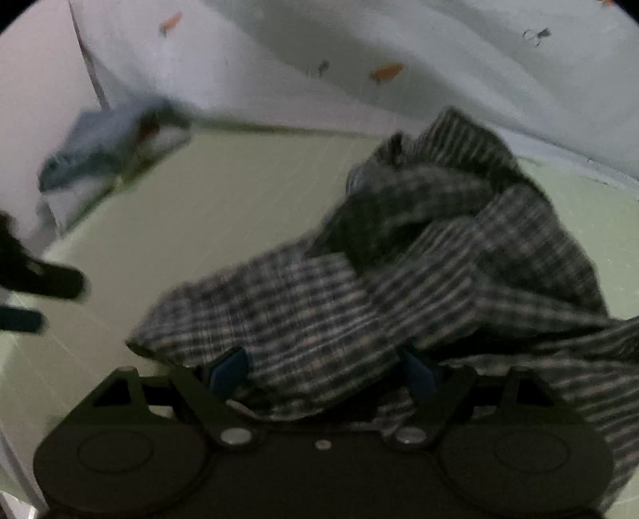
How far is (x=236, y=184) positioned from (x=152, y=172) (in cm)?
21.7

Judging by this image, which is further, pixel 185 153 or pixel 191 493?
pixel 185 153

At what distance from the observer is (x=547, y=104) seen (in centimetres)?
32.3

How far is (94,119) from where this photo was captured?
0.397 metres

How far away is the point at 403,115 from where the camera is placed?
1.443 ft

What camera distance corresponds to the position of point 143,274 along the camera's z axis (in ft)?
0.864

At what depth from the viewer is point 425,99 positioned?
408 mm

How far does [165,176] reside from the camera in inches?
16.52

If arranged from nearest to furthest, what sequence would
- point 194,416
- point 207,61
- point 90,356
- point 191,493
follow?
1. point 191,493
2. point 194,416
3. point 90,356
4. point 207,61

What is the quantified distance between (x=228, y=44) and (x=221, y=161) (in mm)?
229

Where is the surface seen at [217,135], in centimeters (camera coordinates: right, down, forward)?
(-21.6, -28.3, 51.3)

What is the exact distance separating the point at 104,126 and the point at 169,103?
0.144 meters

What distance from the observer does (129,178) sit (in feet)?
1.379

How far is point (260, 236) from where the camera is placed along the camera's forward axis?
28.9cm

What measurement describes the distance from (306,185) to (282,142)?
0.528 ft

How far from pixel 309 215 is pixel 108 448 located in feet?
0.938

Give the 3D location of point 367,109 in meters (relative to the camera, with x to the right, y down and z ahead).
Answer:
(0.069, -0.287, 0.443)

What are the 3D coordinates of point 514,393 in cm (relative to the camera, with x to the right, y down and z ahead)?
(5.4, 3.3, 6.9)

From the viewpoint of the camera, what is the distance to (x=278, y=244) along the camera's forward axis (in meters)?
0.278

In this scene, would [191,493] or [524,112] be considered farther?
[524,112]

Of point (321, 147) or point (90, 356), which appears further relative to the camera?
point (321, 147)

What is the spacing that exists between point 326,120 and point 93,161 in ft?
1.273

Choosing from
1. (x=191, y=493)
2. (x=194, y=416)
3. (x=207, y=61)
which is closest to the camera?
(x=191, y=493)
